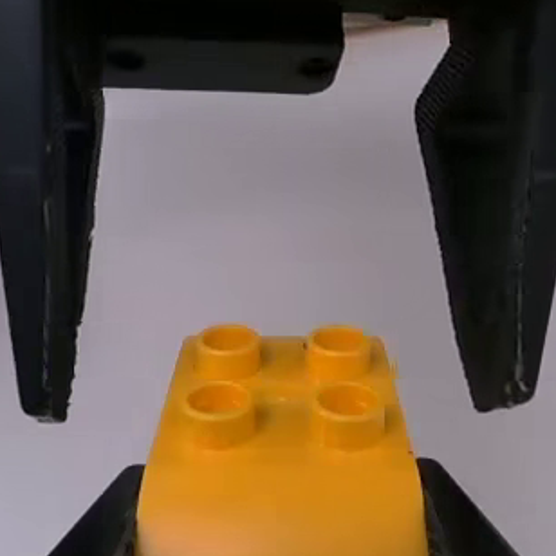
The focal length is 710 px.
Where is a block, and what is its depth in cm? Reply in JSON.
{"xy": [282, 546], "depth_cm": 7.4}
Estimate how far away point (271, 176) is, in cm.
38.6
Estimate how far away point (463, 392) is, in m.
0.28
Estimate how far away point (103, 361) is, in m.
0.33
